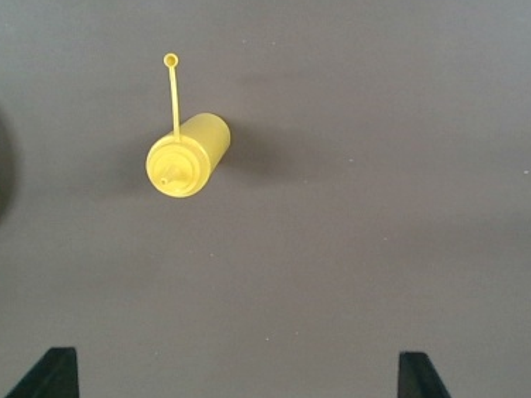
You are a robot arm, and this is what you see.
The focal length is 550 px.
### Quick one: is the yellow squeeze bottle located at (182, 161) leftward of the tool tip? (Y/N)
Y.

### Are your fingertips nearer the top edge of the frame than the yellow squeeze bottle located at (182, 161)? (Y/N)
N.

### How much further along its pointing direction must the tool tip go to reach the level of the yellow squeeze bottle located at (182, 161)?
Something like 23.1 centimetres.

